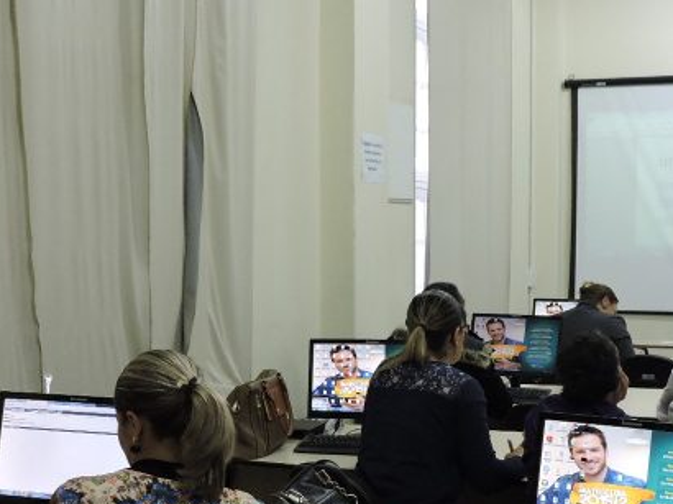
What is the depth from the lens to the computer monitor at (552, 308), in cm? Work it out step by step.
Opposite edges: (532, 303), (577, 304)
Physical size across the line of sight: about 28.5 cm
Size in the image = sqrt((577 - 532)^2 + (304 - 303)^2) = 45 px
Focal length: about 1190 px
Distance from the camera = focal length * physical size / size in the image = 1190 * 28.5 / 45 = 753.7 cm
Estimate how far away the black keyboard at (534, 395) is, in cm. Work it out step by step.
Opposite edges: (509, 392), (553, 393)
Physical size across the line of sight: about 21.5 cm
Size in the image = sqrt((553 - 509)^2 + (393 - 392)^2) = 44 px
Distance from the camera = focal length * physical size / size in the image = 1190 * 21.5 / 44 = 581.5 cm
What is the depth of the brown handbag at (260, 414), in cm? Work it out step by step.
Opposite edges: (263, 369), (263, 457)
Physical size across the line of sight: about 32.4 cm
Size in the image = 457 - 369 = 88 px
Distance from the camera = focal length * physical size / size in the image = 1190 * 32.4 / 88 = 438.1 cm
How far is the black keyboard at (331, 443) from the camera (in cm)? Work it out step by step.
Opposite edges: (295, 446), (360, 446)
Physical size across the line of sight: about 24.2 cm
Size in the image = 360 - 295 = 65 px
Distance from the camera = focal length * physical size / size in the image = 1190 * 24.2 / 65 = 443.0 cm
